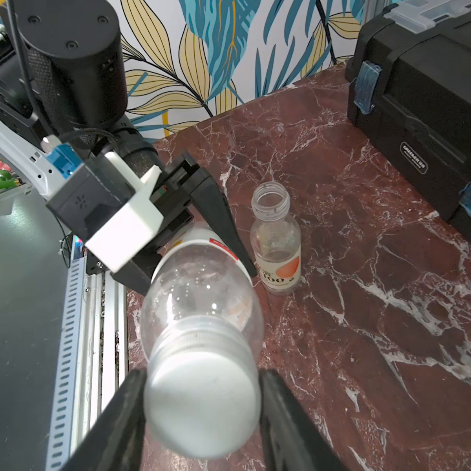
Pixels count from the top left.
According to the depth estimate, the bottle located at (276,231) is 309 millimetres from the camera.
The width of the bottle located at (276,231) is 61 millimetres.
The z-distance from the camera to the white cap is 83 millimetres.
